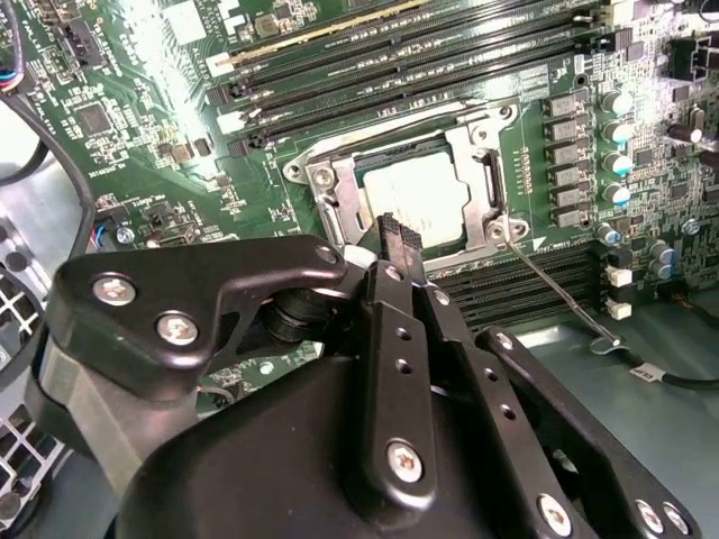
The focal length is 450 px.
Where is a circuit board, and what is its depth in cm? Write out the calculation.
Location: (200, 111)
Edges: (69, 151), (704, 151)
Span in the image = 704 − 69 = 635 px
True span ≈ 28.0 cm
Distance from the camera = focal length × true span ÷ span in the image = 450 × 28.0 ÷ 635 = 19.8 cm
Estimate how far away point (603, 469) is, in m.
0.090
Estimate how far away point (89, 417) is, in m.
0.069
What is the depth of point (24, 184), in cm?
21.0
